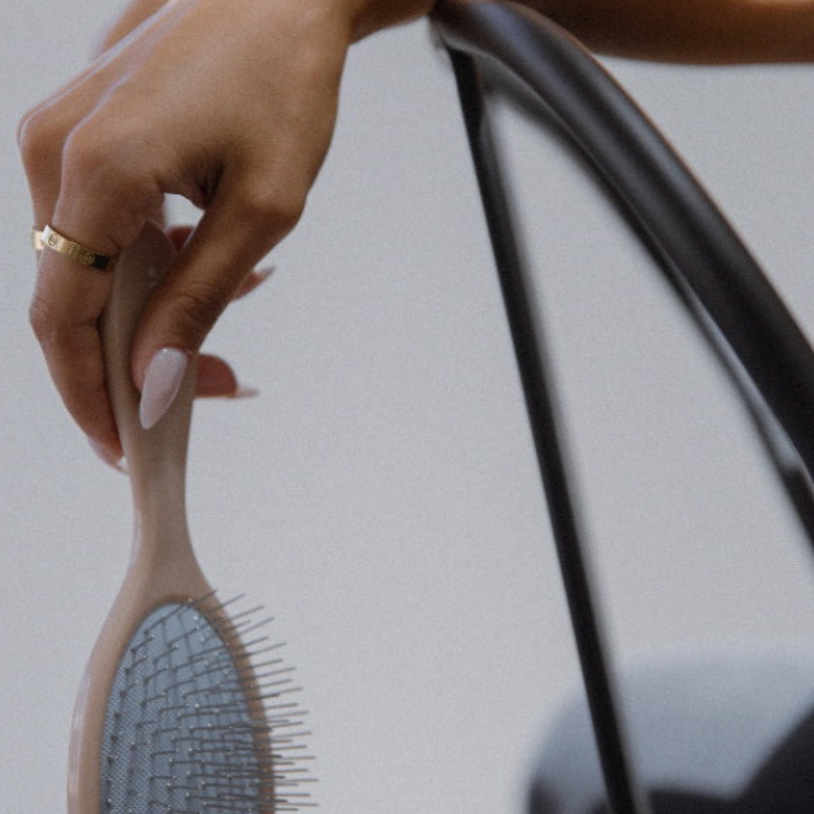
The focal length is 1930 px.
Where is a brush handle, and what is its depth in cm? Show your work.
Location: (162, 439)
Opposite edges: (145, 227), (171, 589)
Span in the image = sqrt((171 - 145)^2 + (589 - 227)^2) = 363 px
True span: about 11.0 cm
Depth = focal length * true span / span in the image = 1930 * 11.0 / 363 = 58.5 cm
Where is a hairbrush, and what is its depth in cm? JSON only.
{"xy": [181, 735], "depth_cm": 56.3}
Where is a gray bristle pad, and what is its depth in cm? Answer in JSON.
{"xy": [180, 803], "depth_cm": 54.7}
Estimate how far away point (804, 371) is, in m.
0.421
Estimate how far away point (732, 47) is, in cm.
66.0
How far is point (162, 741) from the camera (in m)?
0.558
